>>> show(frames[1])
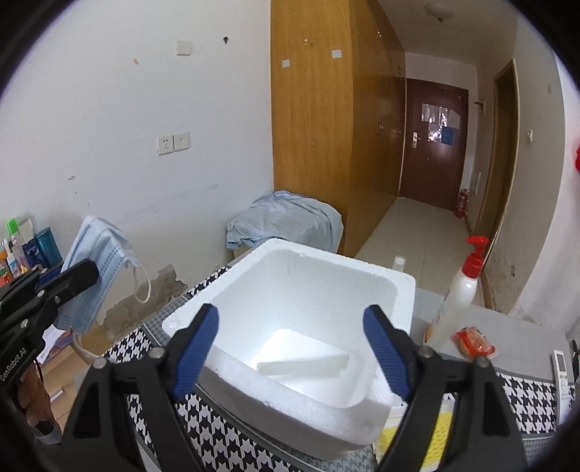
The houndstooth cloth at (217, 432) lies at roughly 195 millimetres from the camera.
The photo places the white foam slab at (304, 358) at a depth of 283 millimetres.
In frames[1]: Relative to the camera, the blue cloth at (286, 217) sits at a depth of 1317 millimetres.
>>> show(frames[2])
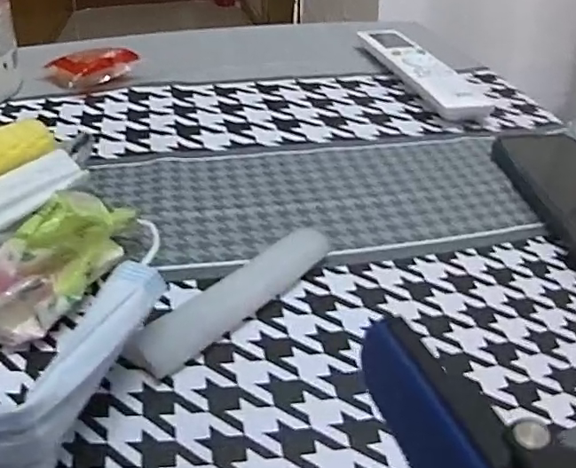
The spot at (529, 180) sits 319 millimetres from the camera.
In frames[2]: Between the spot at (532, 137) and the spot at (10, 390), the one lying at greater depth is the spot at (532, 137).
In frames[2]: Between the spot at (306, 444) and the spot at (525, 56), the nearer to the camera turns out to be the spot at (306, 444).
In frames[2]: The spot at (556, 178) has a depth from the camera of 321 millimetres.
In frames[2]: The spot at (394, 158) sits 359 millimetres from the camera.
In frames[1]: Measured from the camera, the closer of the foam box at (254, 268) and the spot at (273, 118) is the foam box at (254, 268).
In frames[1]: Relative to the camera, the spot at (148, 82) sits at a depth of 639 millimetres.
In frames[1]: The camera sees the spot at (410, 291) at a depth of 187 millimetres.
